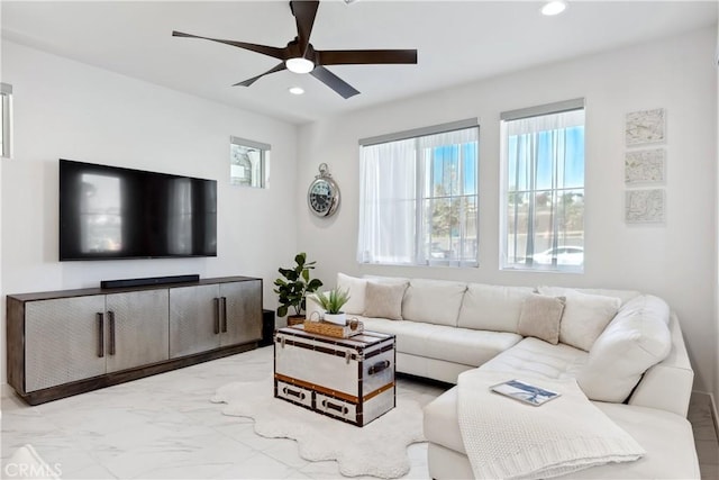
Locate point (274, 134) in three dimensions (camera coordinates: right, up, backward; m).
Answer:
(-1.12, 1.39, -5.45)

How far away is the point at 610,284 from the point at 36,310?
176 inches

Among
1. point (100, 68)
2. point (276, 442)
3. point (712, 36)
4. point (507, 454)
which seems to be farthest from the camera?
point (100, 68)

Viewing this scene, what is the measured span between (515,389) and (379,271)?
3003mm

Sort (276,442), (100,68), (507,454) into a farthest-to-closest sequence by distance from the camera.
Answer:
(100,68)
(276,442)
(507,454)

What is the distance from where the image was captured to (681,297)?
316 centimetres

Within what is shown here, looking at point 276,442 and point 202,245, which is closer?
point 276,442

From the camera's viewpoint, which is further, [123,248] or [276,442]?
[123,248]

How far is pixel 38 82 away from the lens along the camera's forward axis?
345 centimetres

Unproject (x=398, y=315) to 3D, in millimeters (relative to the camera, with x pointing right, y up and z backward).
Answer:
(374, -727, -4004)

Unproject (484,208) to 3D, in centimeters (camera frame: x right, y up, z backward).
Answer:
(124, 31, -411)

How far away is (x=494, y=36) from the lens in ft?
10.5

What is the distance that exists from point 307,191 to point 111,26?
9.67ft

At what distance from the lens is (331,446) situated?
7.94ft

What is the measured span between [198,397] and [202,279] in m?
1.65

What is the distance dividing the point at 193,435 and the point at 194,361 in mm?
1572

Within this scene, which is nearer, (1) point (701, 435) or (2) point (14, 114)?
(1) point (701, 435)

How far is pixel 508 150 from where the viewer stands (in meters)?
4.03

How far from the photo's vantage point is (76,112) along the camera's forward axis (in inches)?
145

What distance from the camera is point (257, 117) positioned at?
5.23 m

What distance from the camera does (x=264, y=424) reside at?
107 inches

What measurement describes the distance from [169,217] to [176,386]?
1.66 meters

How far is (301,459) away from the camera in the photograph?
2.32 m
